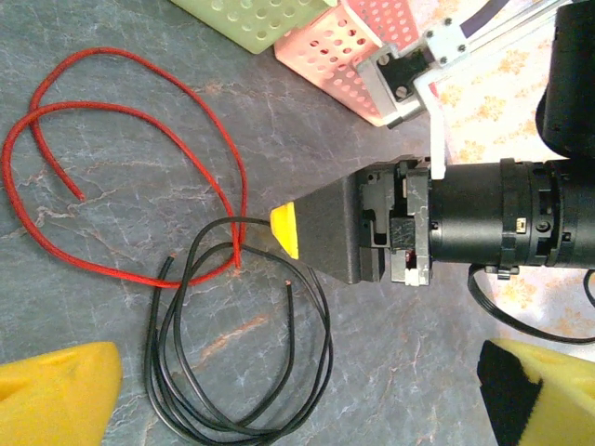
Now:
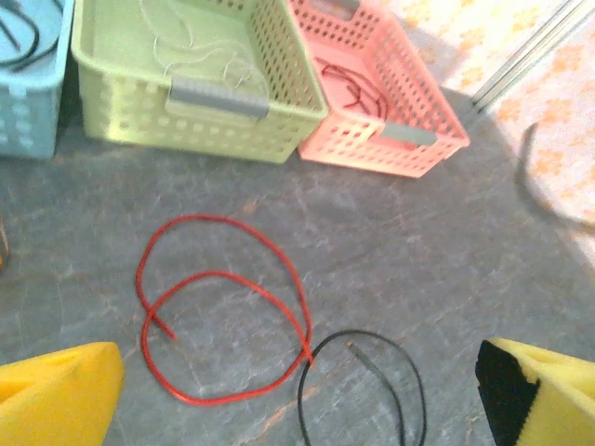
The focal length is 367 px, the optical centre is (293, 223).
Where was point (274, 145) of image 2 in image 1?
[258, 24]
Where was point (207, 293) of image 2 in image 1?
[150, 176]
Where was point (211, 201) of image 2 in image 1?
[168, 62]
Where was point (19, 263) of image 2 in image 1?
out of view
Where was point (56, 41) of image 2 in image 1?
out of view
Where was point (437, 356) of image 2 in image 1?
[373, 305]
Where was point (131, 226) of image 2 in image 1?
[48, 48]
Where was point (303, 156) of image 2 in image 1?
[278, 57]
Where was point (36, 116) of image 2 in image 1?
out of view
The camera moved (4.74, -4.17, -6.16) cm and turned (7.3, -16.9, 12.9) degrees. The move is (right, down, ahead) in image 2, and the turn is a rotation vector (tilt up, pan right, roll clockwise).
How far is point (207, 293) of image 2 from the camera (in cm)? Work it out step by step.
Match in image 1: (150, 176)
Lens distortion: small
Without the rotation = (150, 176) rotated by (-7.3, 16.9, -12.9) degrees = (263, 244)
Shift in x = 263 - 207 = 56 px
Pixels from centre = 263 - 293 = -30 px
Depth = (focal length * move right - pixels from centre * move ahead) / shift = (367 * 4.74 - (-30) * (-6.16)) / 56 = (1739.58 - 184.8) / 56 = 1554.78 / 56 = 27.8 cm
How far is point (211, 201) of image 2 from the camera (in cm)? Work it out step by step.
Match in image 1: (168, 62)
Lens distortion: small
Without the rotation = (168, 62) rotated by (-7.3, 16.9, -12.9) degrees = (259, 140)
Shift in y = 140 - 201 = -61 px
Pixels from centre = 140 - 223 = -83 px
Depth = (focal length * move down - pixels from centre * move ahead) / shift = (367 * (-4.17) - (-83) * (-6.16)) / (-61) = (-1530.39 - 511.28) / (-61) = -2041.67 / (-61) = 33.5 cm
